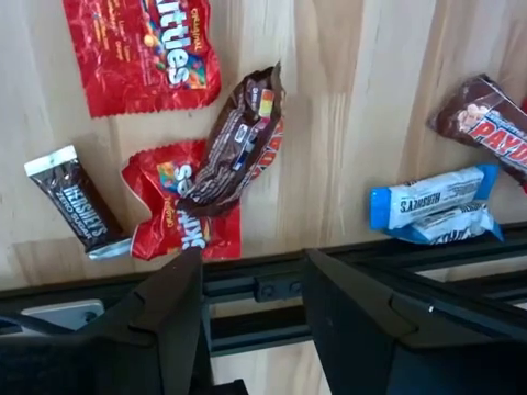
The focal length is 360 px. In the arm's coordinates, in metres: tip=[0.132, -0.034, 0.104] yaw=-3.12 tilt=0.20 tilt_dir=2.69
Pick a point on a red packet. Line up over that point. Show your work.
Red packet: at (156, 228)
Going straight down, the gripper lands at: (208, 162)
Error right in the image ≈ -0.032 m
Error up in the image ≈ -0.040 m
Image right, in the arm's axes = (cos(yaw), sin(yaw)) = (cos(-3.12), sin(-3.12)) = (-1.000, -0.022)
Image up, in the arm's axes = (-sin(yaw), cos(yaw)) = (0.022, -1.000)
Move = error right × image right + error up × image up = -0.032 × (-1.000, -0.022) + (-0.040) × (0.022, -1.000) = (0.031, 0.041) m
Goal = tip + move = (0.132, -0.034) + (0.031, 0.041) = (0.163, 0.007) m
Distance to move = √(0.031² + 0.041²) = 0.051 m
Already lined up (within 0.02 m)? 0.051 ≥ 0.02, so no
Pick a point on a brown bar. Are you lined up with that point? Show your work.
Brown bar: at (239, 143)
Going straight down, the gripper lands at: (208, 162)
Error right in the image ≈ 0.016 m
Error up in the image ≈ 0.012 m
Image right, in the arm's axes = (cos(yaw), sin(yaw)) = (cos(-3.12), sin(-3.12)) = (-1.000, -0.022)
Image up, in the arm's axes = (-sin(yaw), cos(yaw)) = (0.022, -1.000)
Move = error right × image right + error up × image up = 0.016 × (-1.000, -0.022) + 0.012 × (0.022, -1.000) = (-0.016, -0.012) m
Goal = tip + move = (0.132, -0.034) + (-0.016, -0.012) = (0.116, -0.046) m
Distance to move = √((-0.016)² + (-0.012)²) = 0.02000 m
Lined up (within 0.02 m)? 0.02000 ≥ 0.02, so no
